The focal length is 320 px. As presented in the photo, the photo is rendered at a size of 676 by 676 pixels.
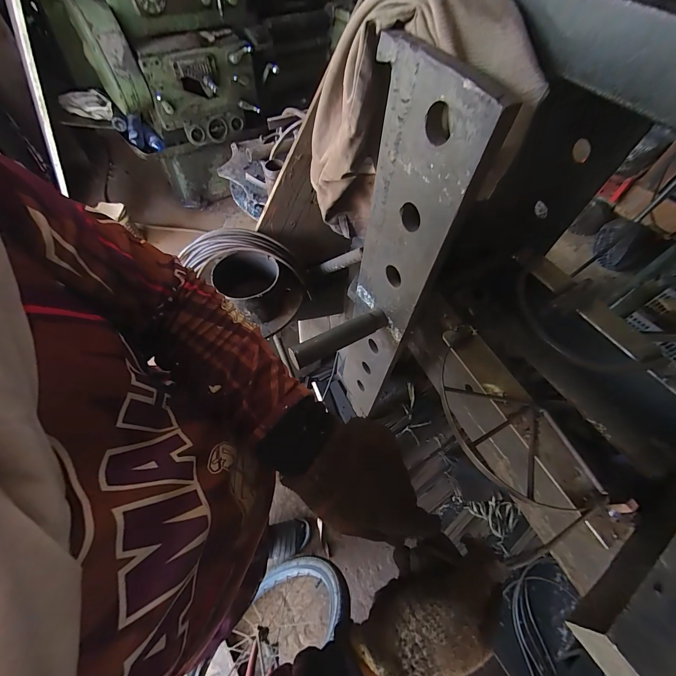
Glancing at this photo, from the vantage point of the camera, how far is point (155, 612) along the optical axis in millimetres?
182

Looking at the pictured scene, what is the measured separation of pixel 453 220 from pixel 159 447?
321 mm

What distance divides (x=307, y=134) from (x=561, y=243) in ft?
6.948

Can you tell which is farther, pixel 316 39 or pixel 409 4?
pixel 316 39

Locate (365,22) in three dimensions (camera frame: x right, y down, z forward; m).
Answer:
(0.024, -0.273, 0.273)

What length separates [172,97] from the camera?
1.514 meters

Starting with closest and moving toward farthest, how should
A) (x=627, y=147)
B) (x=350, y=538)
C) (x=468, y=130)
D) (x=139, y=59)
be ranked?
(x=468, y=130)
(x=627, y=147)
(x=350, y=538)
(x=139, y=59)

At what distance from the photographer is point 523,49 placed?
0.239 metres

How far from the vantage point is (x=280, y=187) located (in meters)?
0.568

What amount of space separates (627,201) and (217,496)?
8.549 feet

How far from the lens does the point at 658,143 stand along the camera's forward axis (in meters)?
1.774

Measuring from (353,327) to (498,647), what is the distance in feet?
2.703

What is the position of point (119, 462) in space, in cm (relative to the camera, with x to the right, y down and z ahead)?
(-14.7, 8.4, 21.3)

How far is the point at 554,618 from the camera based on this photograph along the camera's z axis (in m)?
0.720

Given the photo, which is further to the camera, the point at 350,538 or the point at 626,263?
the point at 626,263

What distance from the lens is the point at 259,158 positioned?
85.7 cm

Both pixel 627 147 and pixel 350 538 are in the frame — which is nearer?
pixel 627 147

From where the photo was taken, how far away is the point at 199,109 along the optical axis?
1.632m

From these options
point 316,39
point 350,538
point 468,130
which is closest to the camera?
point 468,130

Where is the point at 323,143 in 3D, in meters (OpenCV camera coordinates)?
(-0.017, -0.242, 0.394)

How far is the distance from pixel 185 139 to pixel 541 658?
2.407 meters

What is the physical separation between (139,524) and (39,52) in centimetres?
261.7

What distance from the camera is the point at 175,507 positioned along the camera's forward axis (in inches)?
9.06
